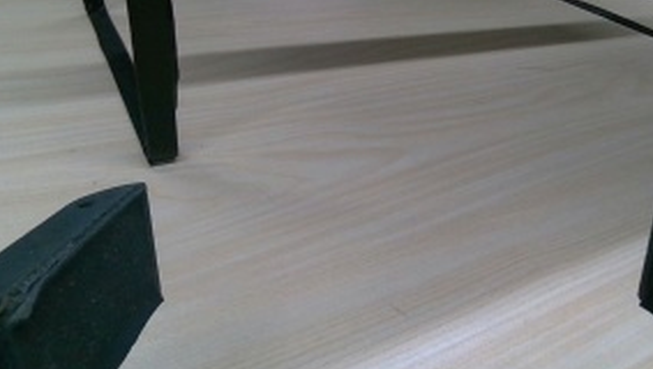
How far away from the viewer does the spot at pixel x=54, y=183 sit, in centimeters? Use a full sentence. Relative to the camera, the spot at pixel x=54, y=183 sits at a depth of 20.3 centimeters.
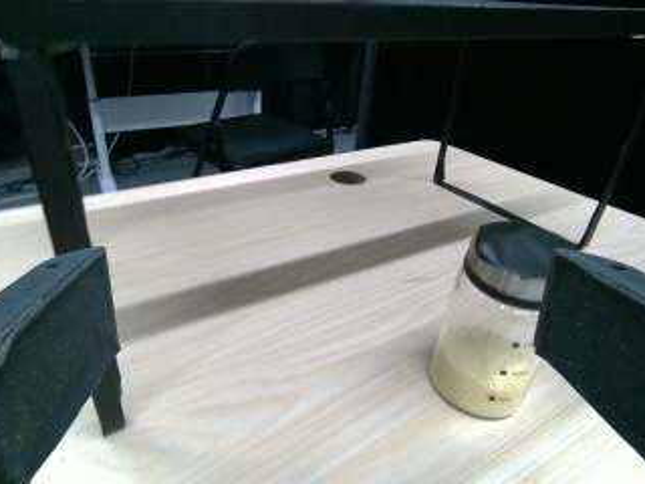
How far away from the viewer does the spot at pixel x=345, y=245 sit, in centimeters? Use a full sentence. Relative to the camera, the spot at pixel x=345, y=245 sits at a depth of 44.2 centimeters.
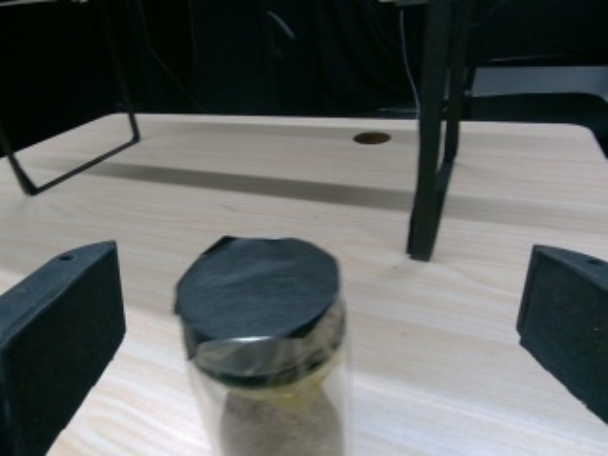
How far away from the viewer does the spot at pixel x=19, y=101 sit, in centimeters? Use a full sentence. Relative to the camera, the spot at pixel x=19, y=101 sits at a depth of 129.8 centimeters.
